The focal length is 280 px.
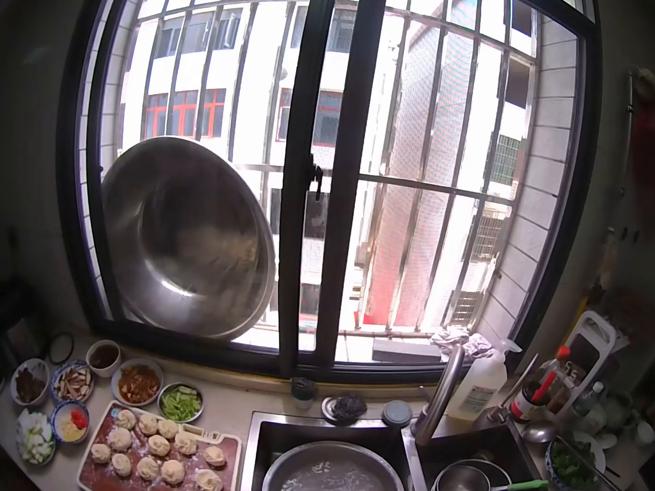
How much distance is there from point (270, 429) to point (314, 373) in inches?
9.06

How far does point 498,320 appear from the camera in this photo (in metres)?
0.857

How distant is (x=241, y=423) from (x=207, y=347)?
255mm

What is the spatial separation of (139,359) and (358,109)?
2.914ft

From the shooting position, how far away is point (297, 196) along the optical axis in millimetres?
528

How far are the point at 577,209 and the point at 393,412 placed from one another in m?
0.731

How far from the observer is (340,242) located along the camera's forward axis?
0.611 m

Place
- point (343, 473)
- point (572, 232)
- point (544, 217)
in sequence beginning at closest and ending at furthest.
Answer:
point (572, 232) → point (343, 473) → point (544, 217)

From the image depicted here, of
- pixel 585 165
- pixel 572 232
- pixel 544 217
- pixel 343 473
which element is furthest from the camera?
pixel 544 217

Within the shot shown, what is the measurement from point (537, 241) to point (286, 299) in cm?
74.0

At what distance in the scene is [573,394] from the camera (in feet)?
1.587

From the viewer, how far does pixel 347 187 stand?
1.841ft

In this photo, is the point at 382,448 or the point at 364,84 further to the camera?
the point at 382,448

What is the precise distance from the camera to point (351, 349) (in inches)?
33.66

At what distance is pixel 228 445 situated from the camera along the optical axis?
497 millimetres

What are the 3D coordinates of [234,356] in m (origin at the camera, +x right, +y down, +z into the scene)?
(-0.267, 0.304, 0.720)

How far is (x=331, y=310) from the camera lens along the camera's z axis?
0.672 metres

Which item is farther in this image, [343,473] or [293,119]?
[343,473]

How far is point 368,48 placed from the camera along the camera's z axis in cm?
45.8

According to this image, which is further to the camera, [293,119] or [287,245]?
[287,245]

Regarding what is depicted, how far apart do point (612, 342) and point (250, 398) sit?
0.967 m

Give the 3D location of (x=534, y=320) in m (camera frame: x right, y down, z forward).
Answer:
(0.587, 0.217, 0.631)

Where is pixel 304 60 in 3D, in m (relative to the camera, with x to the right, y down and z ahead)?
(-0.051, -0.330, 0.428)
